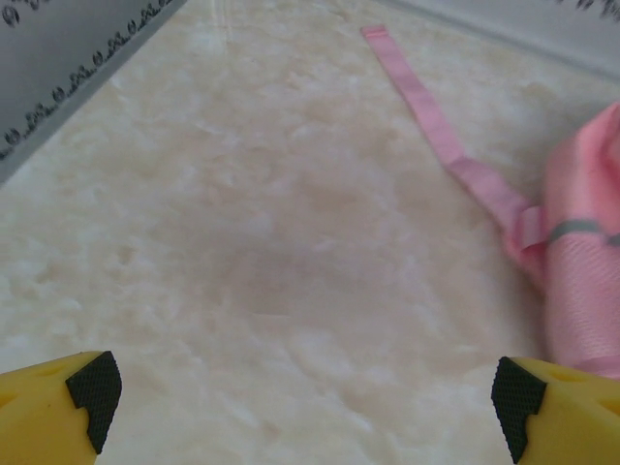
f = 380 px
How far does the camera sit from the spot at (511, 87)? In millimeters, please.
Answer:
376mm.
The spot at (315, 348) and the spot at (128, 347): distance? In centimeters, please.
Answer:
11.4cm.
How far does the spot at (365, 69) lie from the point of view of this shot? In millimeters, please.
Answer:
366mm.
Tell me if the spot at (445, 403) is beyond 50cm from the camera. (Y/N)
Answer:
N.
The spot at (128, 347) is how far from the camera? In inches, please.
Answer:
9.0in.
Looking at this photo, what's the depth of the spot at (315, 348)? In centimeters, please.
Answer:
24.0cm.
